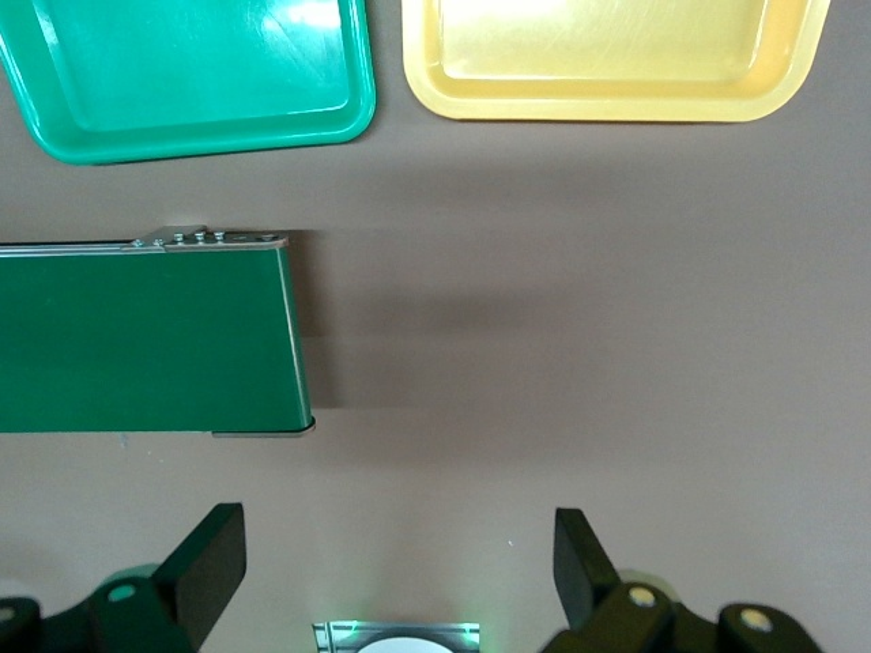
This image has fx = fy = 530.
Question: gripper to the yellow tray near (485, 60): go left or go right?
Answer: The yellow tray near (485, 60)? right.

Question: Tell me the distance from the viewpoint to the yellow tray near (485, 60).
Answer: It's 366 millimeters away.

Question: Am I to the right of the green tray near (150, 78), meaning I should slide left? Write 1 for yes and 0 for no.
Answer: 1

Question: How far forward until the jaws are level with the green tray near (150, 78)?
Answer: I'd say 244 millimeters.

